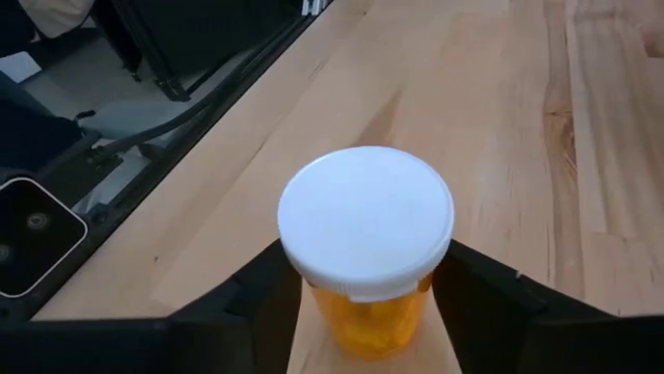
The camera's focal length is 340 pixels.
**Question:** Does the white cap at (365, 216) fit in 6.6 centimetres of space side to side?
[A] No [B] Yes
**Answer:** [B]

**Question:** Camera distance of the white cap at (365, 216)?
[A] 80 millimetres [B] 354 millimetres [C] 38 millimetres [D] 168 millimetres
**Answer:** [A]

